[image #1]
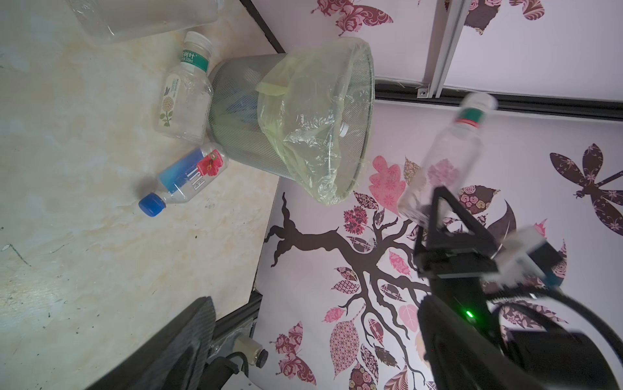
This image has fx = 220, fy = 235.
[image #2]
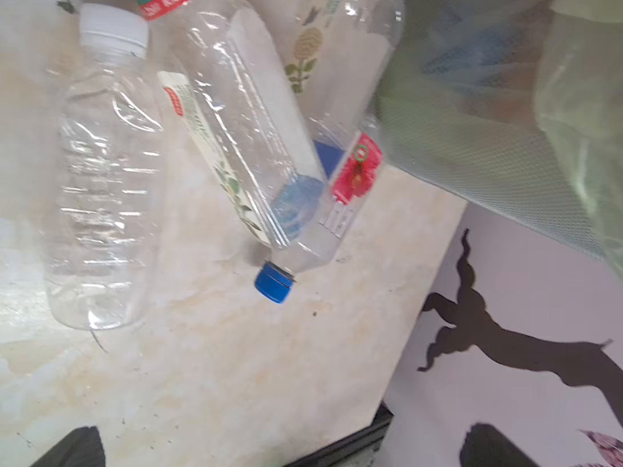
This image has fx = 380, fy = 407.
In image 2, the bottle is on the left.
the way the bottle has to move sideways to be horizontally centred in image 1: right.
